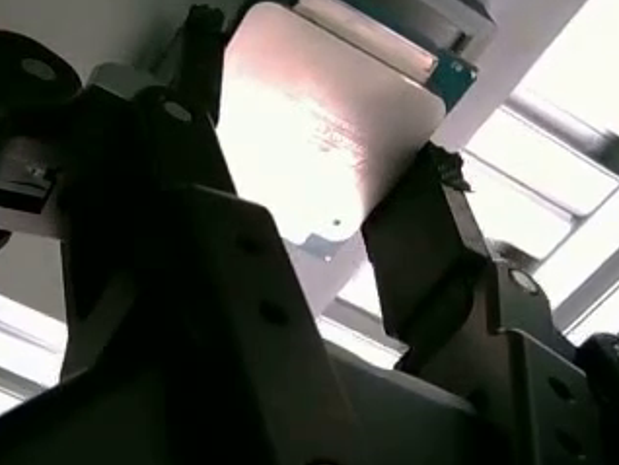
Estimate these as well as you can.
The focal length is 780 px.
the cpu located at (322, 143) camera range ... 14.5 cm
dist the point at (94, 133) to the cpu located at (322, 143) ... 5.2 cm
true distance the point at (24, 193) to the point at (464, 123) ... 11.4 cm
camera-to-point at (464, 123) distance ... 18.5 cm
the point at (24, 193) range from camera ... 10.2 cm
